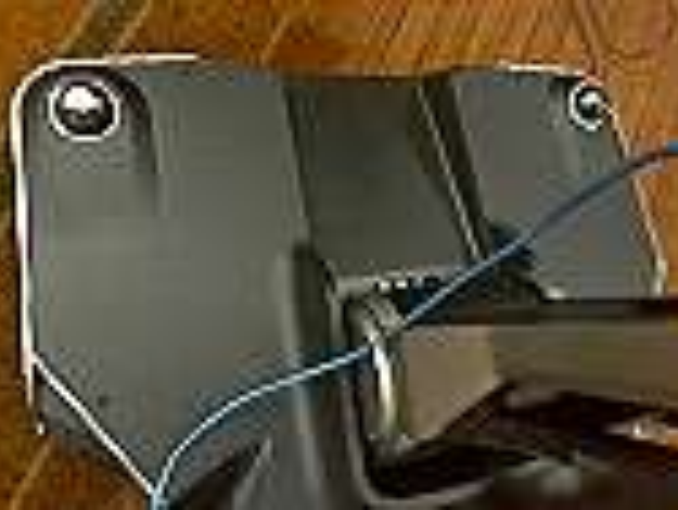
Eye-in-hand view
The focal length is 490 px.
the spot at (593, 225) camera range - 21.8 in.
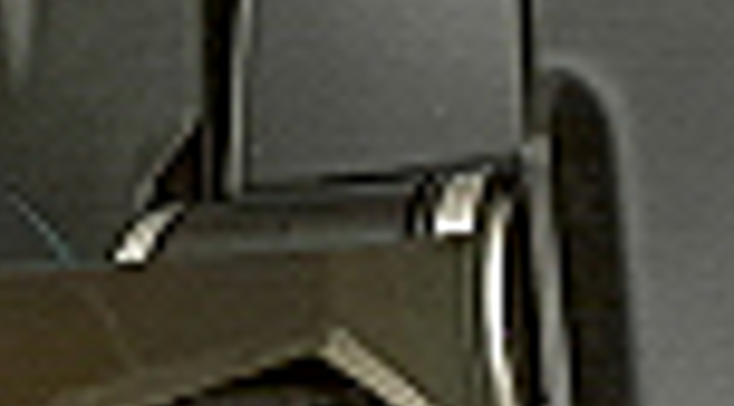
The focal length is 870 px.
the spot at (574, 372) camera range - 14.8 in.
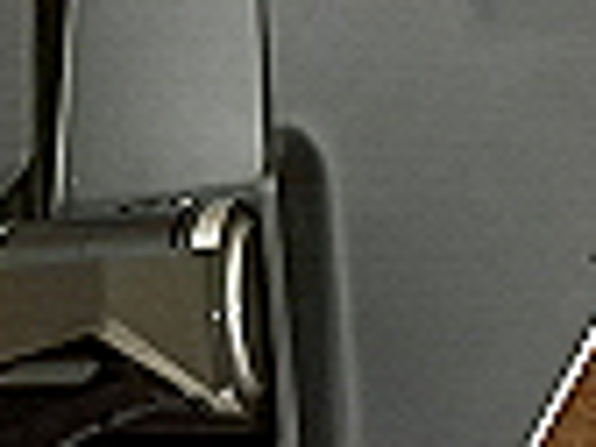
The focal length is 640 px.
the spot at (486, 415) camera range - 15.0 in.
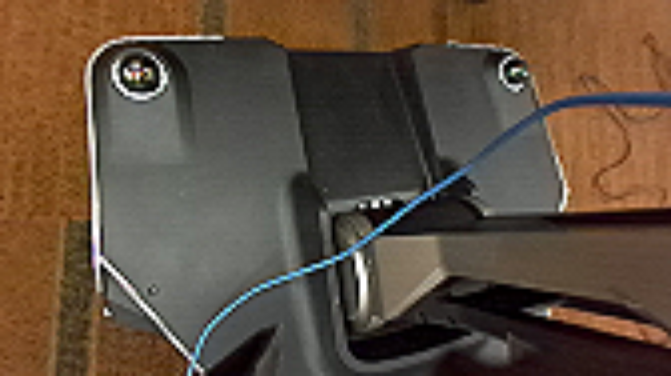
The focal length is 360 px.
the spot at (609, 222) camera range - 8.2 in.
